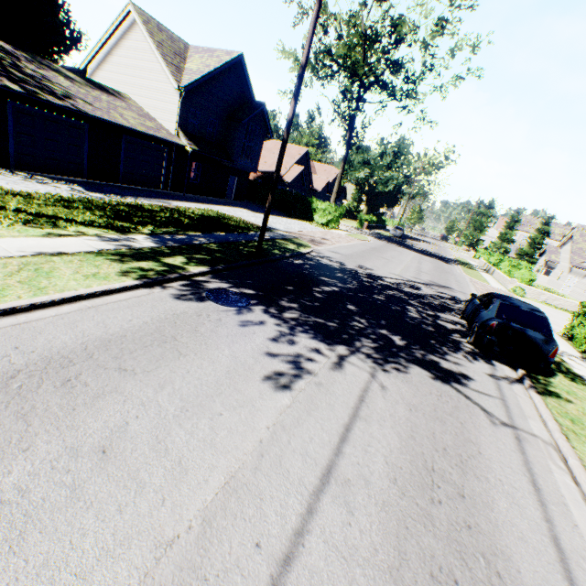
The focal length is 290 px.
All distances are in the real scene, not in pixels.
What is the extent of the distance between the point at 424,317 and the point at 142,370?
9.44 metres

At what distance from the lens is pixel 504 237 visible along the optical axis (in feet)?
210

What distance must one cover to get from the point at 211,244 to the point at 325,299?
5.14 metres

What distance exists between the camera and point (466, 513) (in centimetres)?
359

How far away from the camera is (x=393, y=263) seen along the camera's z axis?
20453mm

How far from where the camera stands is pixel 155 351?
4.76m

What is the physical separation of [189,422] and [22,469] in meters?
1.54

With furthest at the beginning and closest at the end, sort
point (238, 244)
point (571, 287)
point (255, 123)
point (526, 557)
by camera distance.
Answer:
point (571, 287), point (255, 123), point (238, 244), point (526, 557)

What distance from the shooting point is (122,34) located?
70.2 ft

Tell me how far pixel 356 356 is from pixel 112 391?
15.1 feet

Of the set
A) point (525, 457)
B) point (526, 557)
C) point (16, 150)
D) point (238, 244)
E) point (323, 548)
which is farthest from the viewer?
point (16, 150)

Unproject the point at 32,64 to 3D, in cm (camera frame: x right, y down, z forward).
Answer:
(-1395, -1223, 1569)

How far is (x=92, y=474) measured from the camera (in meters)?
2.82

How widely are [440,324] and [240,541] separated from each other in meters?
9.69

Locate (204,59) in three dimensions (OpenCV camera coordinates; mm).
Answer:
(-6842, -18115, 22688)

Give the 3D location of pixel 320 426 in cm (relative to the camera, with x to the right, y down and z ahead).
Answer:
(39, 193, 423)

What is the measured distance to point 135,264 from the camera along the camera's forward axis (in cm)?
755

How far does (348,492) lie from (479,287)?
2207cm

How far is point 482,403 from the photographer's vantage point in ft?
20.1

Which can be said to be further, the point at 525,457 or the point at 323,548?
the point at 525,457

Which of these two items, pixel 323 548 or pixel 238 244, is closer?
pixel 323 548

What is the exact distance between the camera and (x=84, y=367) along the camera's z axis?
4031mm

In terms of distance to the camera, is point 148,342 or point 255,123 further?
point 255,123
